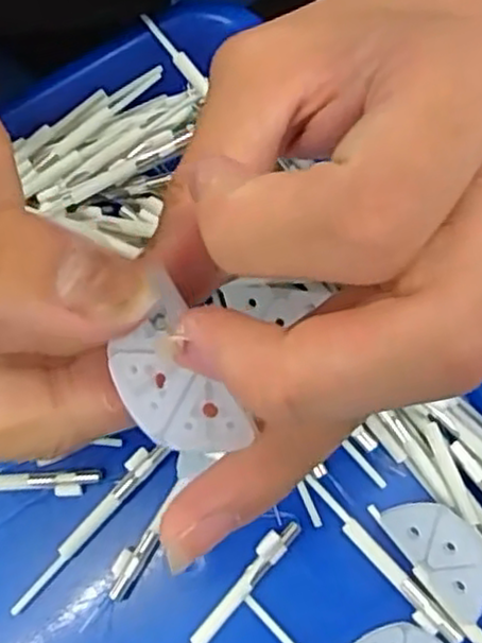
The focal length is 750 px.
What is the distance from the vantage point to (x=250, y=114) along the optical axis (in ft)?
0.53

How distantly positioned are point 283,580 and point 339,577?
18 mm

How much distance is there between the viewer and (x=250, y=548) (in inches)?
9.36

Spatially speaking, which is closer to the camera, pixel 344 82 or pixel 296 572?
pixel 344 82

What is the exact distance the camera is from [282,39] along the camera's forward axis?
16.4 cm

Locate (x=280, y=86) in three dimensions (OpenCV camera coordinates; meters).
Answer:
(0.009, -0.051, 0.161)

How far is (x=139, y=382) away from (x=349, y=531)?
12.2 cm

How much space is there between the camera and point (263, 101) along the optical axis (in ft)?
0.53

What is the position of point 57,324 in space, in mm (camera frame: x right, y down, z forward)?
(-32, 0, 134)

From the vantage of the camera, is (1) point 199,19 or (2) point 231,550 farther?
(1) point 199,19

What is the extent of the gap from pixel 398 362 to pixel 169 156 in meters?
0.17

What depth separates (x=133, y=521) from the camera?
0.24 metres

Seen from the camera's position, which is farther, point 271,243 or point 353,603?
point 353,603

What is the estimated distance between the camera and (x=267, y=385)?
0.12m

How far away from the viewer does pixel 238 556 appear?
238 millimetres

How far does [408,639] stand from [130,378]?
0.14m

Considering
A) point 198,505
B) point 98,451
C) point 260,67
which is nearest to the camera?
point 198,505

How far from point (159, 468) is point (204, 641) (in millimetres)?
54

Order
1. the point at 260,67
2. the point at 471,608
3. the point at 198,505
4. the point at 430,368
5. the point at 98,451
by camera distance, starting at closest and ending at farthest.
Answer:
the point at 430,368 → the point at 198,505 → the point at 260,67 → the point at 471,608 → the point at 98,451

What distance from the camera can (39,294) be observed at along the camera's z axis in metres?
0.13

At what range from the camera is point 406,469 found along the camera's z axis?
0.24 metres

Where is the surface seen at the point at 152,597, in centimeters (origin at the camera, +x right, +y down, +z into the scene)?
(-2.8, 8.8, 23.9)

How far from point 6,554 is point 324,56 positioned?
186 millimetres
